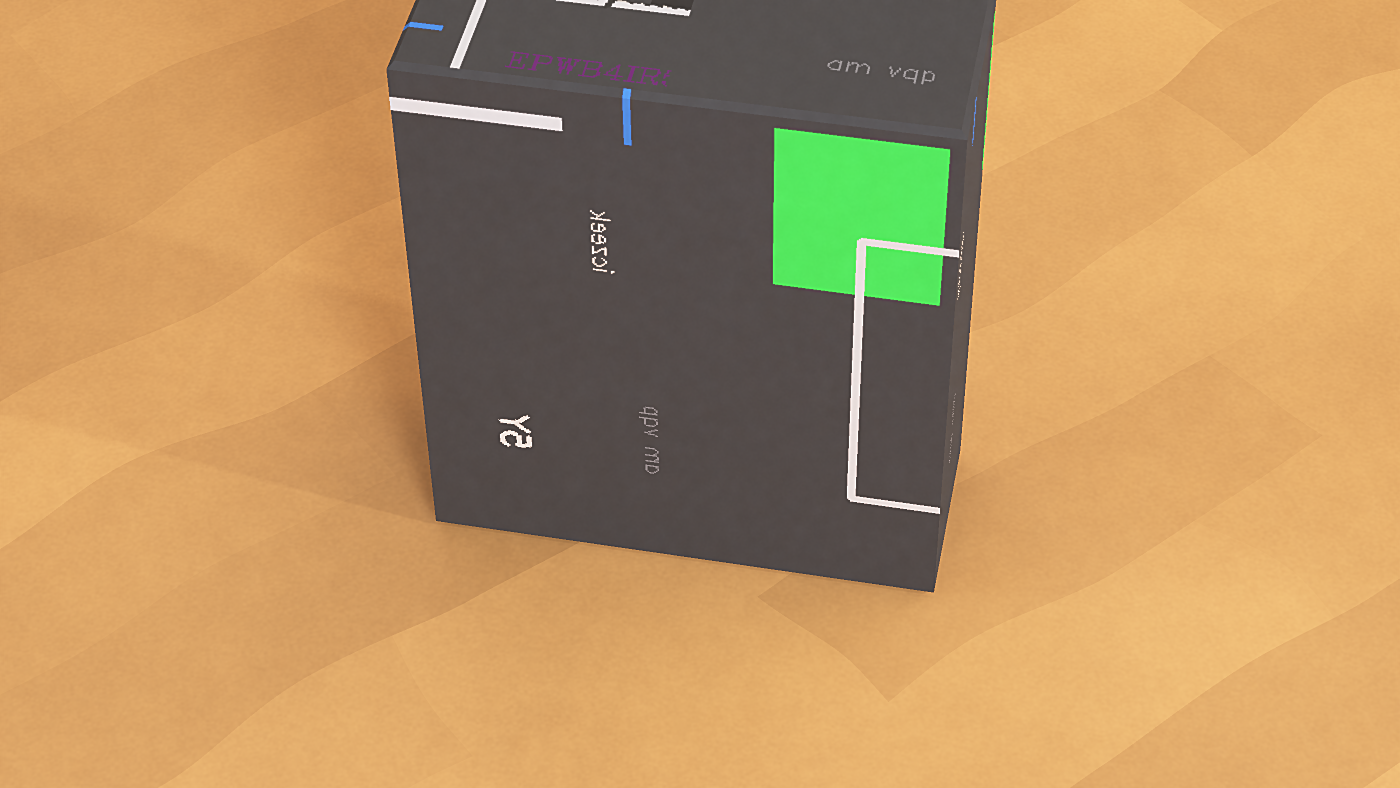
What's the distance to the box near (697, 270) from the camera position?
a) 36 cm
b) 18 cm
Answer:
a)
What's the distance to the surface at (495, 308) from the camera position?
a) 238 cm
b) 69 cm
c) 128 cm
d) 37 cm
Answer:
d)
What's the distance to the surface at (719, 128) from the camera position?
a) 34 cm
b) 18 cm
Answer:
a)
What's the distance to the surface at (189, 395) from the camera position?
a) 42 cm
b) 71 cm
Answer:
a)
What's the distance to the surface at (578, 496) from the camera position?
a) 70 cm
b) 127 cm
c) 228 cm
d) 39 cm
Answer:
d)
